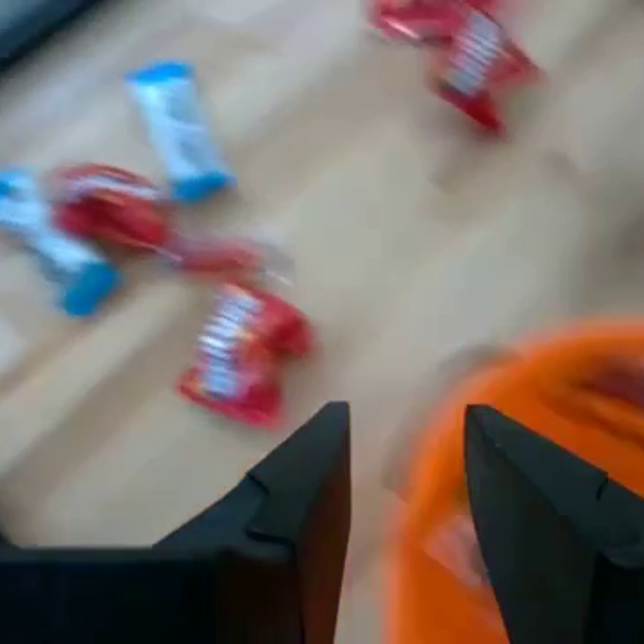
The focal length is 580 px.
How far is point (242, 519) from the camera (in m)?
0.064
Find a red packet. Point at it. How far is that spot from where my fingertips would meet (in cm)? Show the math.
Where the fingertips would meet: pixel (411, 428), depth ≈ 11.0 cm
Red packet: pixel (258, 331), depth ≈ 29.2 cm
Forward = object depth − fingertip depth = 29.2 − 11.0 = 18.2 cm
Right of the fingertips ≈ -6.0 cm
Down from the fingertips ≈ -1.7 cm
Total distance = √(forward² + right² + down²) = √(18.2² + (-6.0)² + (-1.7)²) = 19.2 cm
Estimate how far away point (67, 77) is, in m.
0.355
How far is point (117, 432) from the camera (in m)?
0.303
